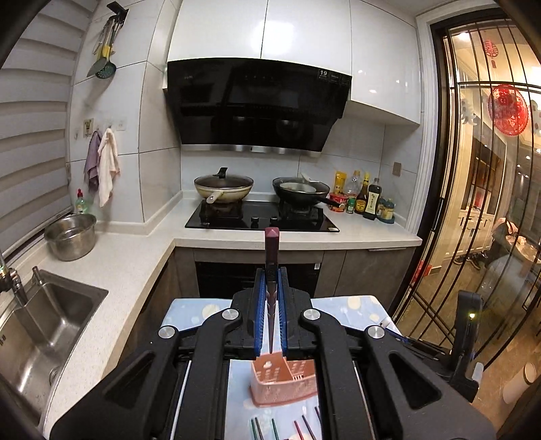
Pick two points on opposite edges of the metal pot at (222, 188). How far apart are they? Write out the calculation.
Actual size: about 18.1 cm
Opposite edges: (218, 170), (232, 202)
Size in pixels = sqrt((232 - 218)^2 + (202 - 170)^2) = 35 px
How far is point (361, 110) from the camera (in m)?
1.04
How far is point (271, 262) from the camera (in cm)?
11.4
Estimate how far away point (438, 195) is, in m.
0.93
